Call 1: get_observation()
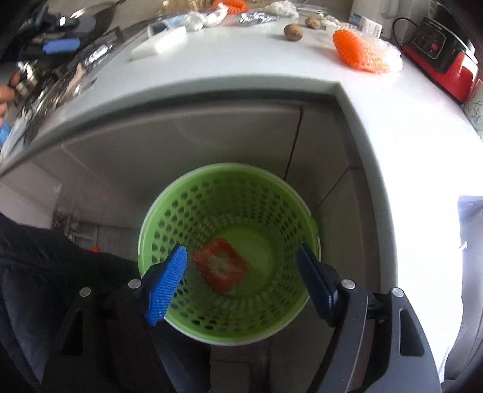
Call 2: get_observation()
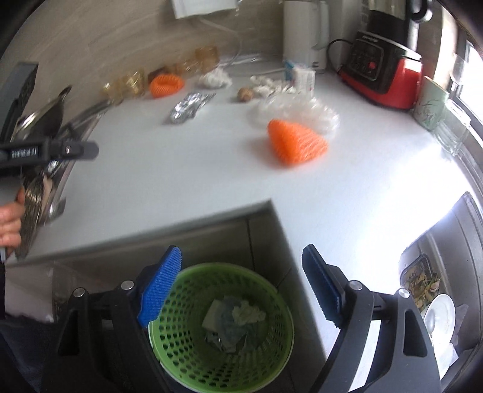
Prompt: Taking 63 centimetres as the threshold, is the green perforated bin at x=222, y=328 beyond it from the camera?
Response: no

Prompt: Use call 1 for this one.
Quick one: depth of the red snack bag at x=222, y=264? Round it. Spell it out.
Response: forty-six centimetres

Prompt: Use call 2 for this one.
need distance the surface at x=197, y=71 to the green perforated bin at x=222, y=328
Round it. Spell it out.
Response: eighty centimetres

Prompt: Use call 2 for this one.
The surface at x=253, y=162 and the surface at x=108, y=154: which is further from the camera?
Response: the surface at x=108, y=154

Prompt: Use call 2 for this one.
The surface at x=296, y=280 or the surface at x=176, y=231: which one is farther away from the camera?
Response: the surface at x=176, y=231

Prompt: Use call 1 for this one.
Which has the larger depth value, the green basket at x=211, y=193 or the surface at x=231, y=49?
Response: the green basket at x=211, y=193

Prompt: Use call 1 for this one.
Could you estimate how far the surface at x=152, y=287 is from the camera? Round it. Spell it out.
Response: seven centimetres

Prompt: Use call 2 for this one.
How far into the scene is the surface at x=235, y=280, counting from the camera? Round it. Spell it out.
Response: thirty-eight centimetres

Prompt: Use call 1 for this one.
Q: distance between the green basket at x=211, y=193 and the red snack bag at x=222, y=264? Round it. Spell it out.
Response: twenty-one centimetres

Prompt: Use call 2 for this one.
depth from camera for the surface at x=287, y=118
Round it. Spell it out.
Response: twenty-seven centimetres

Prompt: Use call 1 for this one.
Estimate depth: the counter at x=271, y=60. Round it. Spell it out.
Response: sixteen centimetres

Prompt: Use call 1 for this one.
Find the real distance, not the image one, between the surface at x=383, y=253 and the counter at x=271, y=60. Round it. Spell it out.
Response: twenty-one centimetres

